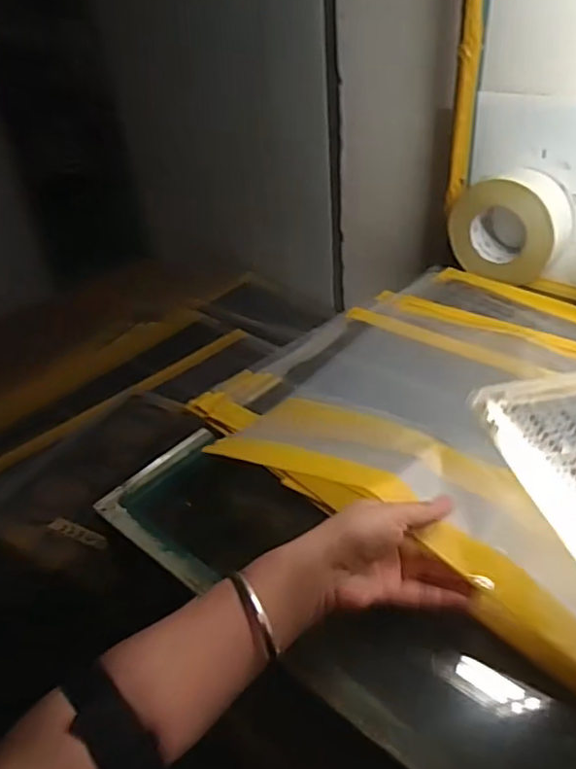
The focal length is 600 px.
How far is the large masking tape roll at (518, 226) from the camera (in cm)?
78.5
